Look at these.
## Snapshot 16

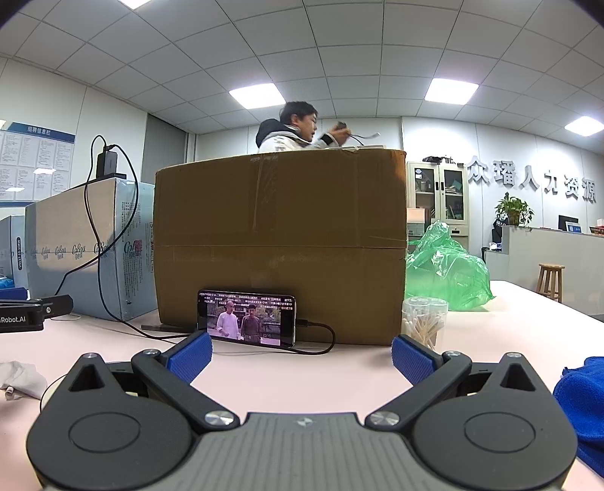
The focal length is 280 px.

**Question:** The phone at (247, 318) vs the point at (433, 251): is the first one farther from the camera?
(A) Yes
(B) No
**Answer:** (B)

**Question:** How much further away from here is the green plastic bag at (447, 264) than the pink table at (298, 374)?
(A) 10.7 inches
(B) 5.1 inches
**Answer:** (A)

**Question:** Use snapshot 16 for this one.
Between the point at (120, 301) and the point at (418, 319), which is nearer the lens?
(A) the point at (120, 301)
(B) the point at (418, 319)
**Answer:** (B)

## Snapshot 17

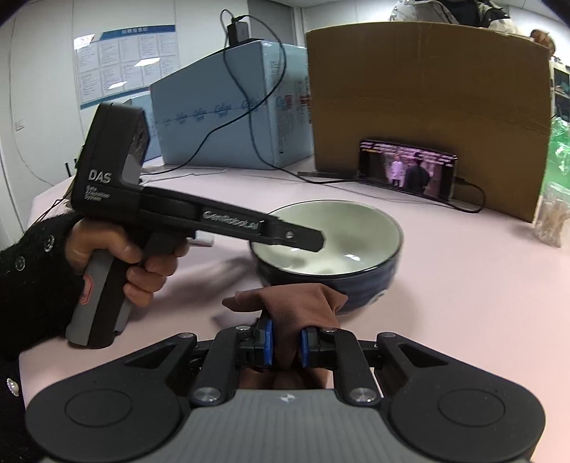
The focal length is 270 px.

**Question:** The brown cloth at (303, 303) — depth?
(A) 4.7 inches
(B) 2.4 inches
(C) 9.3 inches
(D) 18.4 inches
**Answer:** (A)

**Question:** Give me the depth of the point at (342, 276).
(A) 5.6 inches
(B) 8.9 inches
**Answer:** (A)

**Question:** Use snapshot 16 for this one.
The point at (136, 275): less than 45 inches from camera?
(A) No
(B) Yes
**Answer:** (B)

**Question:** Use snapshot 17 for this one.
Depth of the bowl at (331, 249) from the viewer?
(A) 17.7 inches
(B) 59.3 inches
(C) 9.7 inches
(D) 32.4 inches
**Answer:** (C)

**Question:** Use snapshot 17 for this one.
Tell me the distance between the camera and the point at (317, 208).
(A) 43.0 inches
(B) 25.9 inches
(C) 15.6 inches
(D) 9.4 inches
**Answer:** (D)

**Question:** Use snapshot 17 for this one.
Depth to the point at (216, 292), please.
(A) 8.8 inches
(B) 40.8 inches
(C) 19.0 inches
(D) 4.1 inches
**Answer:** (A)

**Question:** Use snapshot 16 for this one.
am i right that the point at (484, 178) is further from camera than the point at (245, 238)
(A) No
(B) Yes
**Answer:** (B)

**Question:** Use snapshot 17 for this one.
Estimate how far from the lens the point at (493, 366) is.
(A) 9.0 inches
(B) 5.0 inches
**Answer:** (B)

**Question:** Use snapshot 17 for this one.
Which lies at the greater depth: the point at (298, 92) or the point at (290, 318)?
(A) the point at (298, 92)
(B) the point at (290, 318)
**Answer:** (A)

